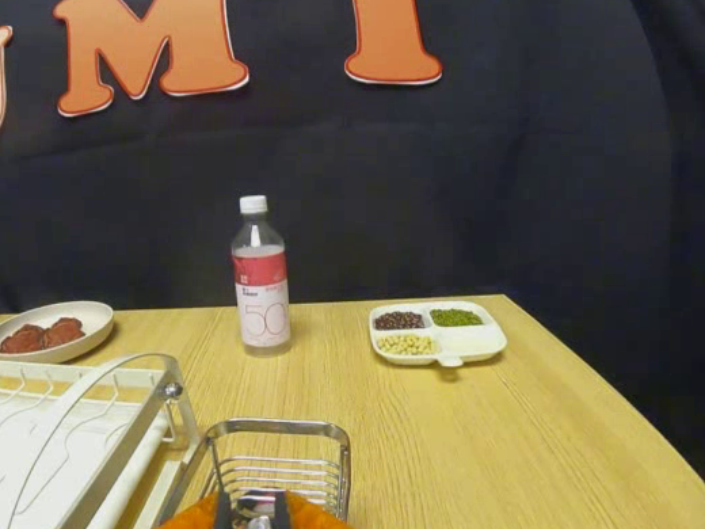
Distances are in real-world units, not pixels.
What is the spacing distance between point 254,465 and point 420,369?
20.6 centimetres

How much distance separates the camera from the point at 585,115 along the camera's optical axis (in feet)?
2.16

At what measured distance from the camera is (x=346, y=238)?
69.3 cm

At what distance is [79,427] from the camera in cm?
30.2

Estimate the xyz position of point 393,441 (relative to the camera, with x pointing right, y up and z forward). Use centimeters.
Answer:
(3.8, -15.5, 32.1)

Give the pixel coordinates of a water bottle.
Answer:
(259, 277)

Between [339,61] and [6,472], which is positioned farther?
[339,61]

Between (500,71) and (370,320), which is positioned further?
(500,71)

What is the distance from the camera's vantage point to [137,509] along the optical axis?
22.1cm

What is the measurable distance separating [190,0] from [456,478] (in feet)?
2.62

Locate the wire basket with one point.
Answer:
[279, 445]

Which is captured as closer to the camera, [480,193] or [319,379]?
[319,379]

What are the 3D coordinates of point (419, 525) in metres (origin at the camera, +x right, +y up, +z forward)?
(0.053, -0.181, 0.231)

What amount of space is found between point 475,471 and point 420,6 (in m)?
0.72

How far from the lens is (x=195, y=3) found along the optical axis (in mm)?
573

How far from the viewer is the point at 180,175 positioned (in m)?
0.65

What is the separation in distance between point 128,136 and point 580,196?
759 mm

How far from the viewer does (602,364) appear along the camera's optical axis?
0.76 metres

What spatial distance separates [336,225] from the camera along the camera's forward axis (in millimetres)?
686
